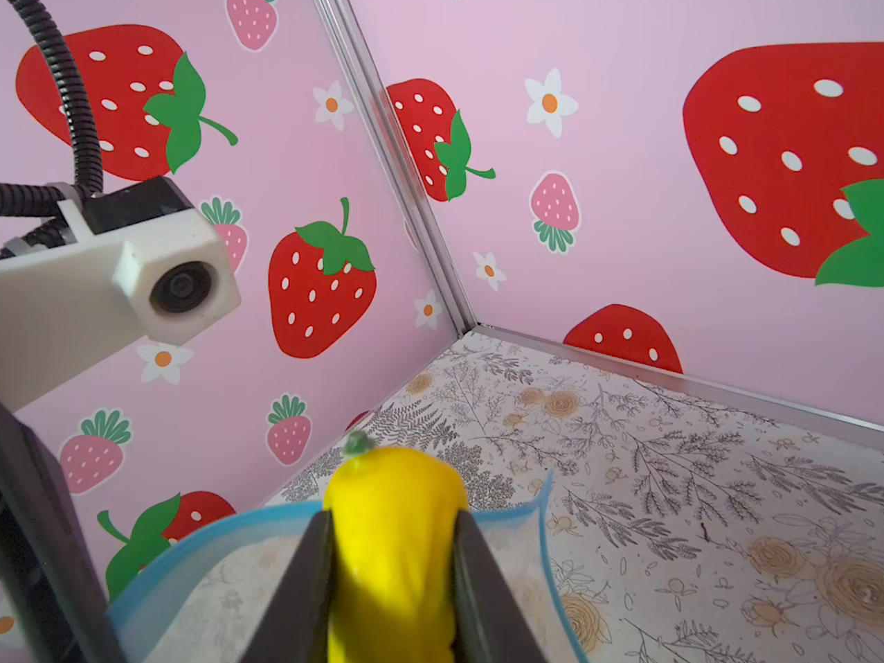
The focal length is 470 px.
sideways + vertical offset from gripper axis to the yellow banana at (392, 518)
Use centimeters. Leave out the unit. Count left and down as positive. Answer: (-0.1, -1.4)
